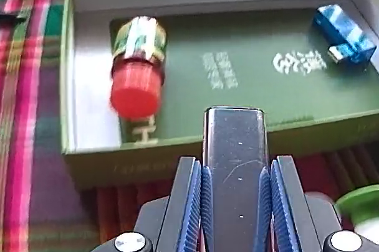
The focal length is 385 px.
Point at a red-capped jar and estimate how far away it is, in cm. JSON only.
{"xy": [138, 63], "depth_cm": 20.1}
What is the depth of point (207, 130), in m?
0.130
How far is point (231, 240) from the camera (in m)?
0.103
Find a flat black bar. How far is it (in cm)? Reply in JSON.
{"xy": [233, 176], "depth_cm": 11.7}
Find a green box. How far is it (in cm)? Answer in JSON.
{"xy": [84, 45], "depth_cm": 24.6}
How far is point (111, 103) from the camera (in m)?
0.196
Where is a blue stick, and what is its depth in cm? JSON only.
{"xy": [342, 34], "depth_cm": 27.3}
